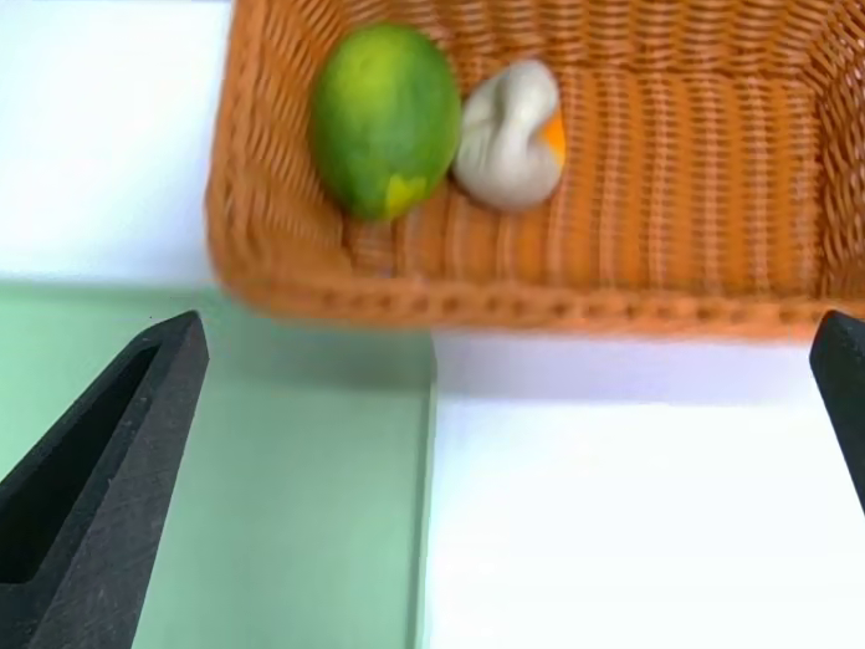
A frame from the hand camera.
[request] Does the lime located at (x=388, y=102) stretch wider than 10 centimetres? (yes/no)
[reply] no
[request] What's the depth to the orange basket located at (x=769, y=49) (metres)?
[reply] ~0.379 metres
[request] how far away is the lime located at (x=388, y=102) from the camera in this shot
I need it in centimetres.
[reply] ~33.3 centimetres
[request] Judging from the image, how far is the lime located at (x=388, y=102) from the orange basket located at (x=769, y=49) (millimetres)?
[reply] ~188 millimetres
